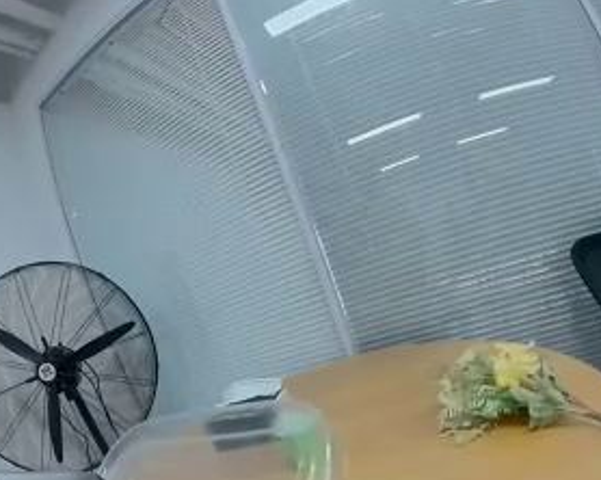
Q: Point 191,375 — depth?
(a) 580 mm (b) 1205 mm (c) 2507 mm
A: (b)
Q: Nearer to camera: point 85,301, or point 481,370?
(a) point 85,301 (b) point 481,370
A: (b)
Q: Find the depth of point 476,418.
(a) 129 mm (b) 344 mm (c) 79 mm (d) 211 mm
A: (b)
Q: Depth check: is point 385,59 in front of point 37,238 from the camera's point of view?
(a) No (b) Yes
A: (b)
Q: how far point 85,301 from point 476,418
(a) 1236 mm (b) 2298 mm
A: (a)
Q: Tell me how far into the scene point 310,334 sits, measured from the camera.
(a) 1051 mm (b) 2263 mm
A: (a)
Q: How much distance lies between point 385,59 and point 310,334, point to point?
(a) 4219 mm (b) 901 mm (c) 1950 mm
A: (b)
